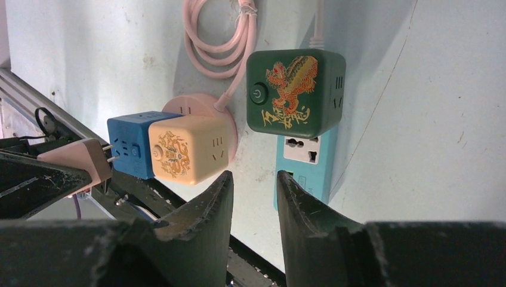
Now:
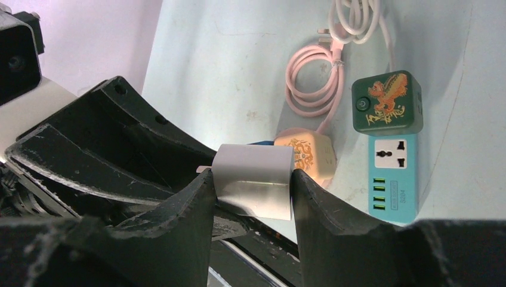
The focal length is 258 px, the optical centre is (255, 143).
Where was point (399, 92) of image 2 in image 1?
[305, 86]
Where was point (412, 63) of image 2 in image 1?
[347, 14]
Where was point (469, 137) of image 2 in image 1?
[394, 129]
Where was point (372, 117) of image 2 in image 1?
[268, 115]
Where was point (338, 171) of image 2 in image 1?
[248, 148]
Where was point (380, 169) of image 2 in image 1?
[289, 161]
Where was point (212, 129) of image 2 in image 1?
[104, 74]
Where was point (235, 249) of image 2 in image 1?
[149, 214]
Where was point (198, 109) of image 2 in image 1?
[84, 43]
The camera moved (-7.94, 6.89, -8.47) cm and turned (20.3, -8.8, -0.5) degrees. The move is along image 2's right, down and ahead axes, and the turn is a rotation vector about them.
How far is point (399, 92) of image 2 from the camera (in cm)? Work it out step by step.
Same point in image 1: (305, 86)
Lens distortion: small
With the camera's turn undone = (305, 86) rotated by (-20.3, 8.8, 0.5) degrees = (347, 179)
Shift in y = 179 − 92 = 87 px
Pixels from centre = 179 − 143 = 36 px
Depth = (focal length × move down − pixels from centre × move ahead) / shift = (258 × 6.89 − 36 × (-8.47)) / 87 = (1777.62 − (-304.92)) / 87 = 2082.54 / 87 = 23.9 cm
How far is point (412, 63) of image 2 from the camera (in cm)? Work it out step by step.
Same point in image 1: (347, 14)
Lens distortion: small
With the camera's turn undone = (347, 14) rotated by (-20.3, 8.8, 0.5) degrees = (383, 111)
Shift in y = 111 − 63 = 48 px
Pixels from centre = 111 − 143 = -32 px
Depth = (focal length × move down − pixels from centre × move ahead) / shift = (258 × 6.89 − (-32) × (-8.47)) / 48 = (1777.62 − 271.04) / 48 = 1506.58 / 48 = 31.4 cm
